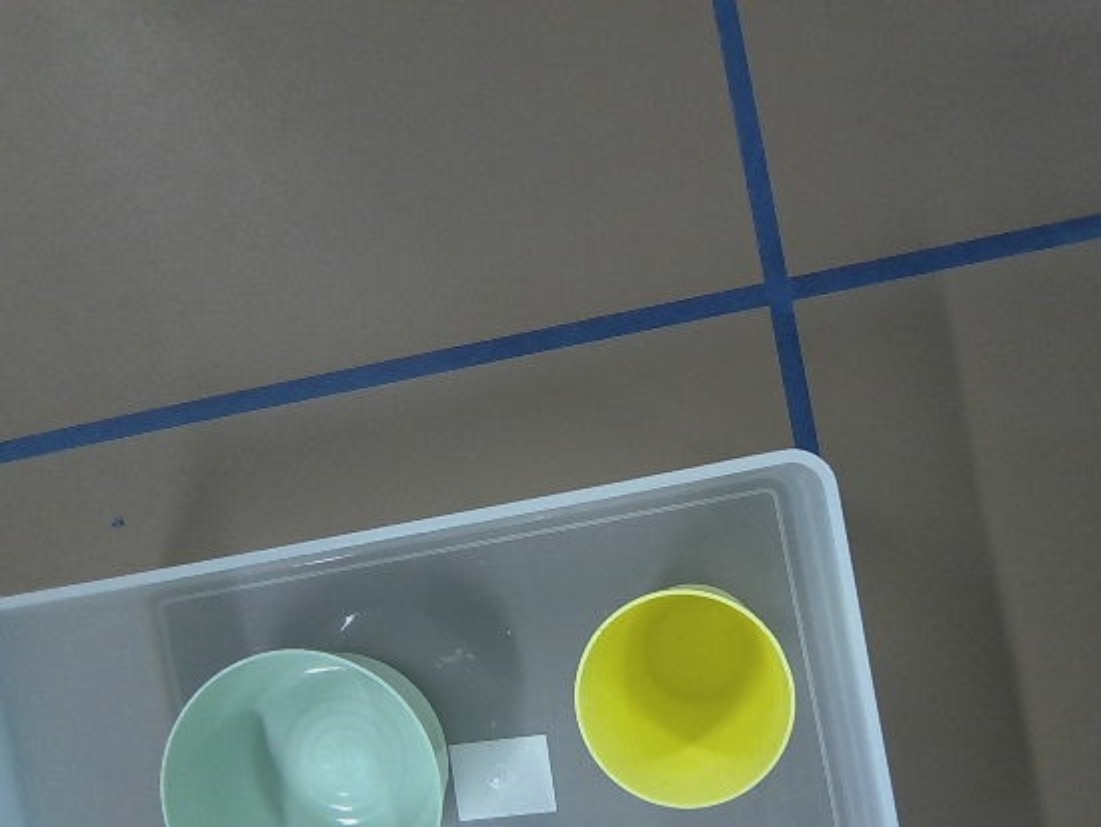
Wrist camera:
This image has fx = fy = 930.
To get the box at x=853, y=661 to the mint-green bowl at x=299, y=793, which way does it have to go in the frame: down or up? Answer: Down
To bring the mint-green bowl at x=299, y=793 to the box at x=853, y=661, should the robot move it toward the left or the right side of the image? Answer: Right
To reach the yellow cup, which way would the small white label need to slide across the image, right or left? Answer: Right
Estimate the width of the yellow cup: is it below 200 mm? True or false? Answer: True
